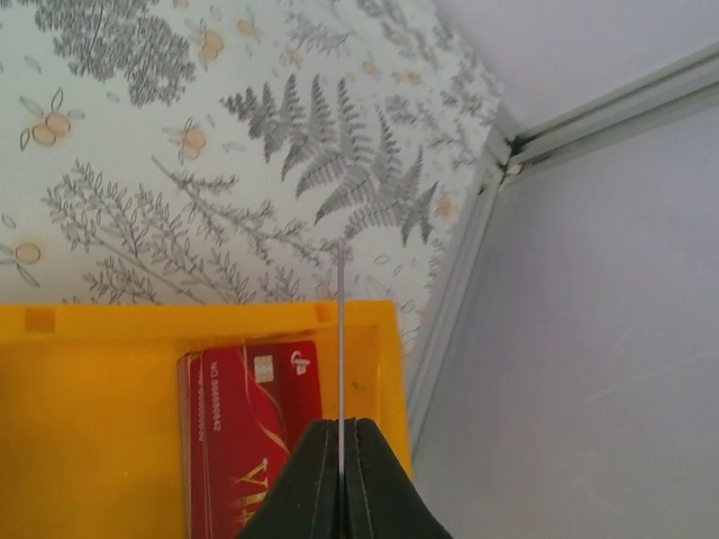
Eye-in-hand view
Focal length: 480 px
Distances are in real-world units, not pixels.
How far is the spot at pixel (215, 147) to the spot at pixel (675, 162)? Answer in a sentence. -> The spot at pixel (675, 162) lies at a distance from the spot at pixel (215, 147) of about 30.1 cm.
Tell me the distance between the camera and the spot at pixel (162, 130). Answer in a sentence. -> The spot at pixel (162, 130) has a depth from the camera of 23.0 cm.
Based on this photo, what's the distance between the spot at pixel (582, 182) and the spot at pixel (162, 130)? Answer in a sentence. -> The segment joining the spot at pixel (582, 182) and the spot at pixel (162, 130) has a length of 31.6 cm.
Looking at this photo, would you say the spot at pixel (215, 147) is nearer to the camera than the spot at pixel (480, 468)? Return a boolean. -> true
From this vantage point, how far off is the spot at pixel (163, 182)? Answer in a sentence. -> The spot at pixel (163, 182) is at a depth of 22.6 cm.
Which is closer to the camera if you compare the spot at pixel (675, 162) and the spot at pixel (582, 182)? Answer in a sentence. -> Comparing the spot at pixel (675, 162) and the spot at pixel (582, 182), the smaller distance from the camera belongs to the spot at pixel (675, 162).
